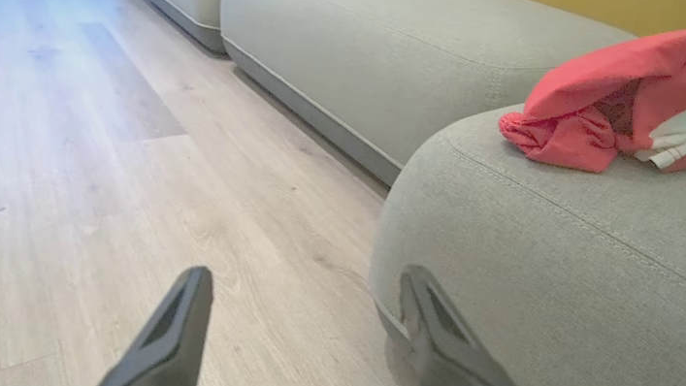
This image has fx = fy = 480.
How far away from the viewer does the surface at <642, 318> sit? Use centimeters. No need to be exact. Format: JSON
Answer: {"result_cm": 34}
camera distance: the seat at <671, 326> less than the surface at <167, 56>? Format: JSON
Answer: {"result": true}
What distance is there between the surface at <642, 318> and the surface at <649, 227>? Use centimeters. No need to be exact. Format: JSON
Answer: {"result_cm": 7}
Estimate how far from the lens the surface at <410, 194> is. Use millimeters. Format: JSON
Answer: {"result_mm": 529}
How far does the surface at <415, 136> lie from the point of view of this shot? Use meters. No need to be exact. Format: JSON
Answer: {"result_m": 0.87}
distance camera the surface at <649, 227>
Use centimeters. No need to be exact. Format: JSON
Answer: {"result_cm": 37}
